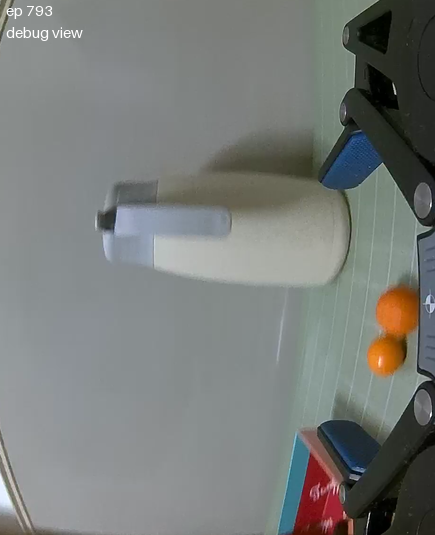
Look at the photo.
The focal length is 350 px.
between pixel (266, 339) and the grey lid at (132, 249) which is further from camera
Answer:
Pixel (266, 339).
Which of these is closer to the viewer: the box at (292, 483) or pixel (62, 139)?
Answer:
The box at (292, 483).
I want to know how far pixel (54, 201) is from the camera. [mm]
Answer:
Approx. 488 mm.
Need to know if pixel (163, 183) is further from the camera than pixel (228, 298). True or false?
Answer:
False.
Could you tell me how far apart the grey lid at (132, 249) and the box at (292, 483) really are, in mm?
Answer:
Approx. 316 mm.
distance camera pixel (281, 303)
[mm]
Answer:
Approx. 542 mm.
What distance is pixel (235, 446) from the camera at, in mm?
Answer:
Approx. 574 mm.
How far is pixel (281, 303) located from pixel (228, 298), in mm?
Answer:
Approx. 83 mm.
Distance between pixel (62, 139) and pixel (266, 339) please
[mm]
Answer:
Approx. 445 mm.
